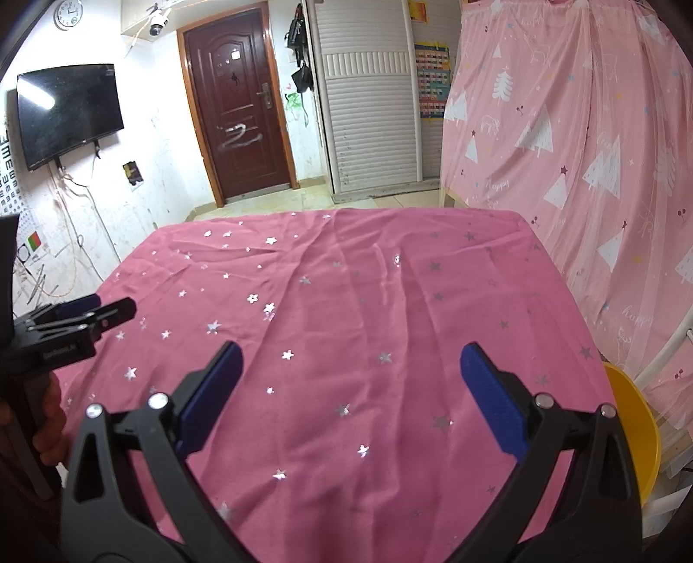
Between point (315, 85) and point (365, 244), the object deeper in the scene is point (315, 85).
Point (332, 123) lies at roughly 1764 millimeters from the camera.
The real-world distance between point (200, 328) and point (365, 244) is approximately 173 millimeters.
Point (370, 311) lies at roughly 194 millimeters from the camera.
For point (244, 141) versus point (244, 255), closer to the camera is point (244, 255).
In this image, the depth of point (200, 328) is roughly 194 millimeters.
